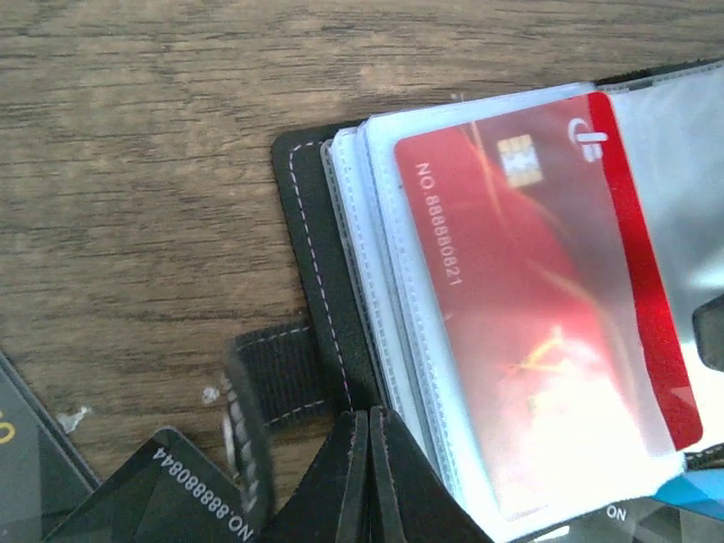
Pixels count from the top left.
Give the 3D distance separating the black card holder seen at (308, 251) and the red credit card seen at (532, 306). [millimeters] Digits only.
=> 50
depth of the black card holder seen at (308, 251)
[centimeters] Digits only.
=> 9.8
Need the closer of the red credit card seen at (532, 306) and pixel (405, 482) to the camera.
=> pixel (405, 482)
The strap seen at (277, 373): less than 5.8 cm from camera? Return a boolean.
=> False
